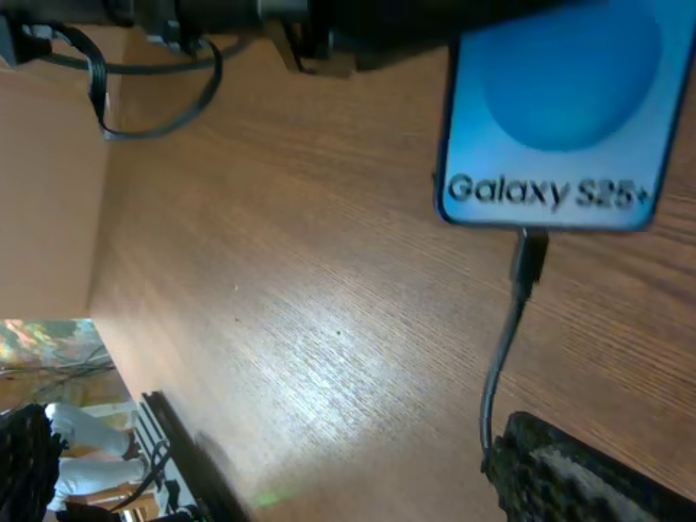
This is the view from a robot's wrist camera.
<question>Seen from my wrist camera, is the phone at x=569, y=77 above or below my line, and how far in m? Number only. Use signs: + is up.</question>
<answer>0.062</answer>
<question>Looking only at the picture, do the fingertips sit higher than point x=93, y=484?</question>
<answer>yes</answer>
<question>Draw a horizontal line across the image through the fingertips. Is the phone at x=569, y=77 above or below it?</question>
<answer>above</answer>
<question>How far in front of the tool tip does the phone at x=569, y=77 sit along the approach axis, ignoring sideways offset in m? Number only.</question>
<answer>0.097</answer>
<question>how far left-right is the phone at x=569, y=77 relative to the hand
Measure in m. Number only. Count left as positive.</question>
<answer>-0.096</answer>
